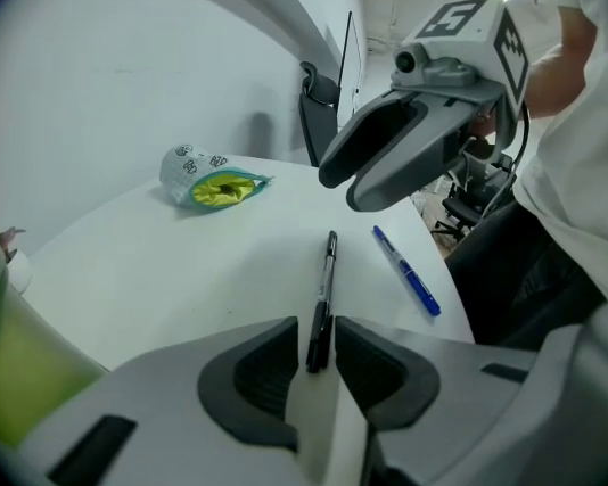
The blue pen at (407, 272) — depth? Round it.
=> roughly 6 in
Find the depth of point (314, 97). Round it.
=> roughly 24 in
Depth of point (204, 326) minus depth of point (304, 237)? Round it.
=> roughly -4 in
